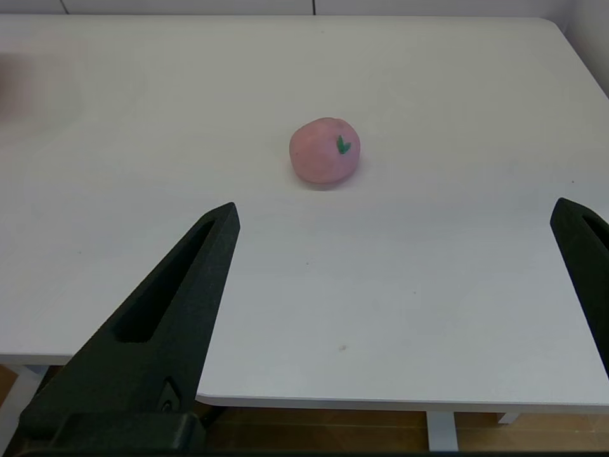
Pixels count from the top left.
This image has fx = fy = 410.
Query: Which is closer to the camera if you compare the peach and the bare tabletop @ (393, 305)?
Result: the bare tabletop
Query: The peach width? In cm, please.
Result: 6.3 centimetres
